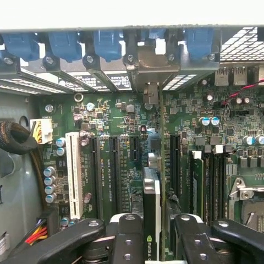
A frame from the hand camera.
**The point at column 43, row 15 and the gpu at column 152, row 211: which is further from the camera?**
It's the gpu at column 152, row 211.

**Seen from the camera, which is farther off, the point at column 185, row 134 or the point at column 152, row 246?**
the point at column 185, row 134

**Need depth of the green motherboard at column 242, row 159 from the camera.**
Approximately 21.5 centimeters.

**Estimate the real-world distance between the gpu at column 152, row 211 and the point at column 185, row 134.**
About 10.5 centimeters, straight-line.

**Would you say the point at column 10, row 204 or the point at column 88, row 44 is farther from the camera?**
The point at column 10, row 204, by depth.

**Is the point at column 257, row 9 at a shallower depth than the point at column 33, row 131? Return a boolean.**
True

